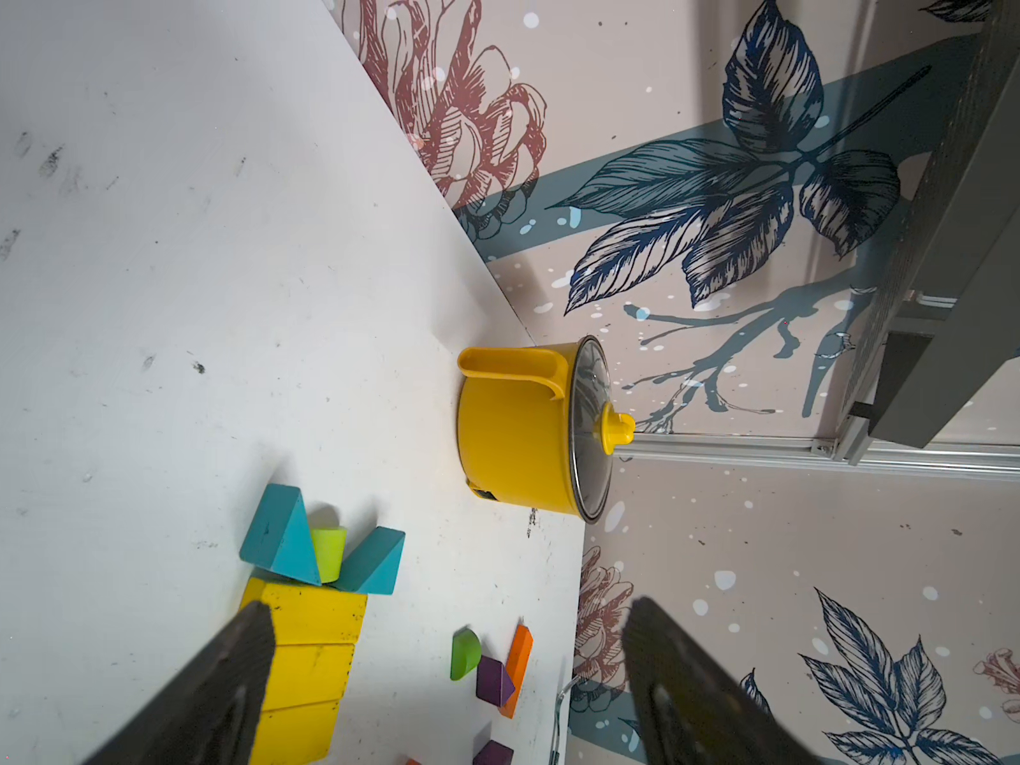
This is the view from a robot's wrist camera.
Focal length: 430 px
quick one: in the image, would the teal triangle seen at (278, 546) go down or up to get to the yellow pot seen at (541, 426)? -> up
Take the yellow rectangular block seen at (312, 670) as the reference point: in the frame, is the teal triangle up or down from it? -> up
Toward which side of the frame must the yellow rectangular block seen at (312, 670) be moved to get to the yellow pot seen at (541, 426)? Say left or right. -> right
Quick one: the yellow pot seen at (541, 426) narrower than 68 mm? Yes or no? -> no
Which horizontal direction in the frame leads the teal triangle to the yellow pot seen at (541, 426)? -> right
The yellow pot seen at (541, 426) doesn't move, so does the yellow rectangular block seen at (312, 670) have to travel farther from the camera or closer to the camera to get to it? -> farther
To reach the teal triangle, which is stationary, would the yellow pot seen at (541, 426) move closer to the camera or farther from the camera? -> closer
